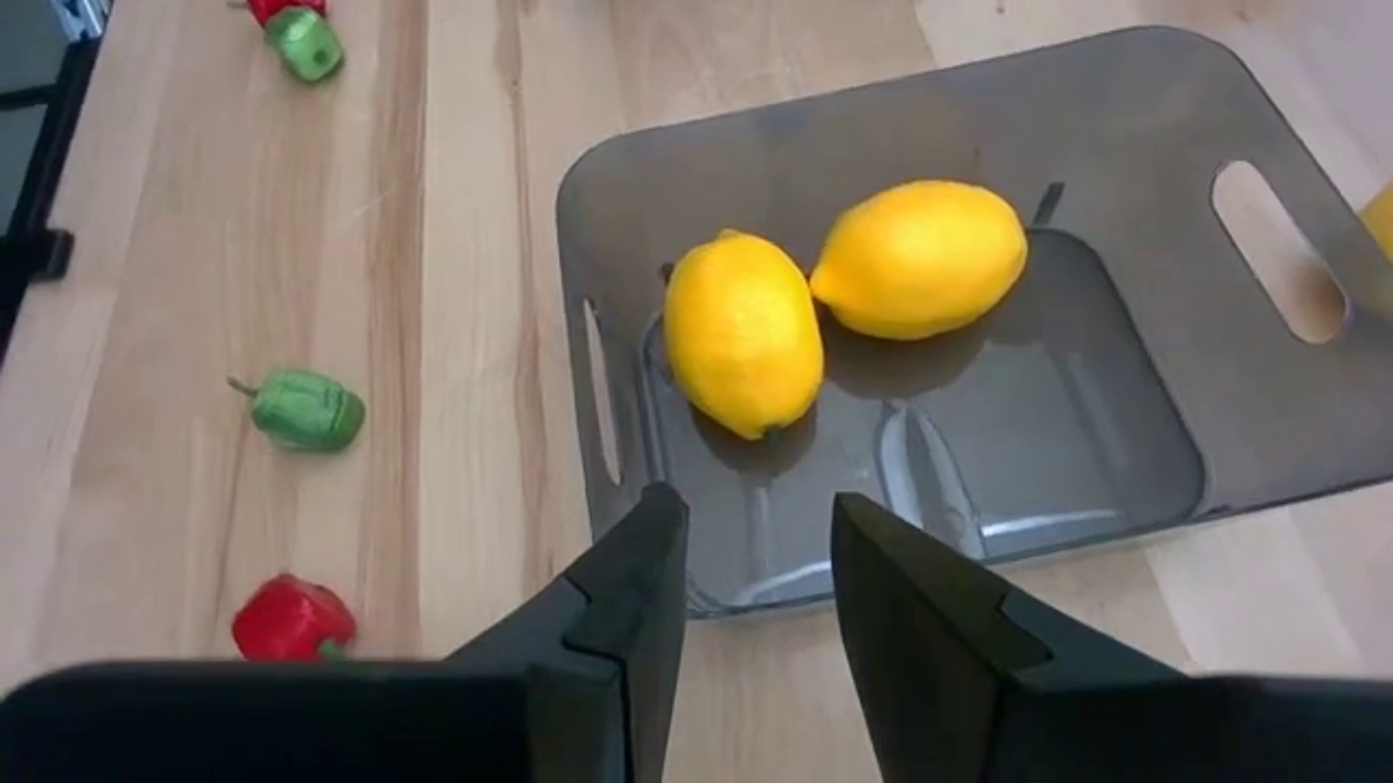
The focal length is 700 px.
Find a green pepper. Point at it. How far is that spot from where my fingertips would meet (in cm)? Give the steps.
Where the fingertips would meet: at (769, 513), depth ≈ 10.9 cm
Green pepper: at (307, 412), depth ≈ 25.1 cm
Ahead = object depth - fingertip depth = 25.1 - 10.9 = 14.2 cm
Right of the fingertips ≈ -15.2 cm
Down from the fingertips ≈ -1.2 cm
Total distance = √(ahead² + right² + down²) = √(14.2² + (-15.2)² + (-1.2)²) = 20.8 cm
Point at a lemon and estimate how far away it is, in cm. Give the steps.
Pixel: (921, 264)
Edges: (897, 188), (938, 330)
Apparent size = √((938 - 897)² + (330 - 188)²) = 148 px
Actual size ≈ 4.7 cm
Distance = focal length · actual size / apparent size = 700 · 4.7 / 148 = 22.2 cm
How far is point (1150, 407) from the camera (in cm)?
23.6
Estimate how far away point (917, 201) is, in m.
0.221
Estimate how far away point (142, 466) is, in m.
0.271
